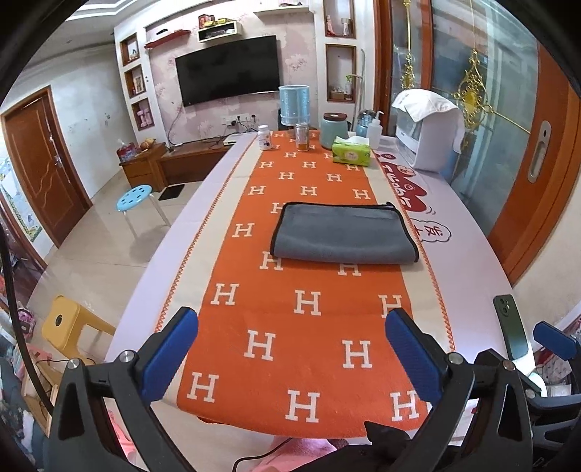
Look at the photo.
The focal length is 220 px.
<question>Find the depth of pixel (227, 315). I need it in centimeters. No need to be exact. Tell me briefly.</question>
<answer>Relative to the camera, pixel (227, 315) sits at a depth of 36 cm.</answer>
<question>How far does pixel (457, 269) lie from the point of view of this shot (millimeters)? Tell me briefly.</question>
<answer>Pixel (457, 269) appears at a camera distance of 390 mm.</answer>
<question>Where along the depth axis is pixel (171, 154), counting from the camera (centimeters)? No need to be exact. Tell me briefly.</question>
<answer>The camera sees pixel (171, 154) at a depth of 212 cm.</answer>
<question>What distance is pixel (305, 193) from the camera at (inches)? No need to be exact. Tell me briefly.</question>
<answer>Along the camera's viewing axis, pixel (305, 193) is 24 in out.</answer>
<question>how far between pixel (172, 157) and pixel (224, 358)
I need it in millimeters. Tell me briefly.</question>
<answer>Going straight from pixel (172, 157) to pixel (224, 358) covers 2412 mm.</answer>
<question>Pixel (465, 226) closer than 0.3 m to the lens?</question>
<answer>nope</answer>
